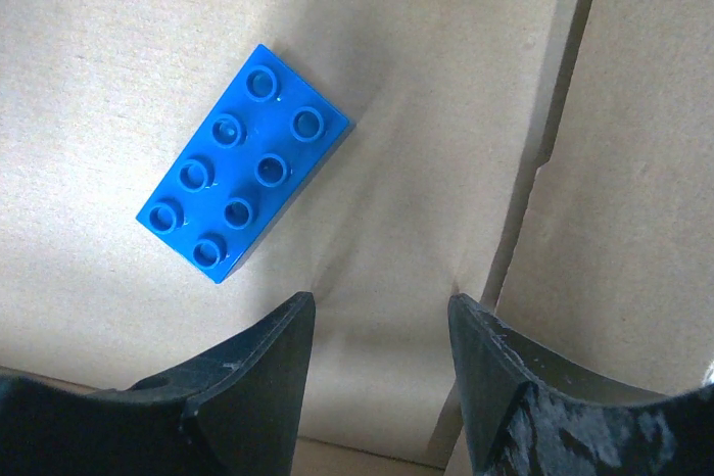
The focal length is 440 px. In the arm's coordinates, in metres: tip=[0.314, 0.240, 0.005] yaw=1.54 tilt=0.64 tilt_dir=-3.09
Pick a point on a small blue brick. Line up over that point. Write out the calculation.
Small blue brick: at (272, 130)
Spot straight below the gripper: (382, 298)
Offset right in the picture ≈ -0.030 m
Offset up in the picture ≈ 0.057 m
Picture right, in the arm's axes = (cos(yaw), sin(yaw)) = (cos(1.54), sin(1.54)) = (0.031, 1.000)
Picture up, in the arm's axes = (-sin(yaw), cos(yaw)) = (-1.000, 0.031)
Move = offset right × picture right + offset up × picture up = -0.030 × (0.031, 1.000) + 0.057 × (-1.000, 0.031) = (-0.058, -0.028) m
Goal = tip + move = (0.314, 0.240) + (-0.058, -0.028) = (0.256, 0.212) m
Distance to move = √((-0.058)² + (-0.028)²) = 0.064 m
Lined up already (within 0.02 m)? 0.064 ≥ 0.02, so no
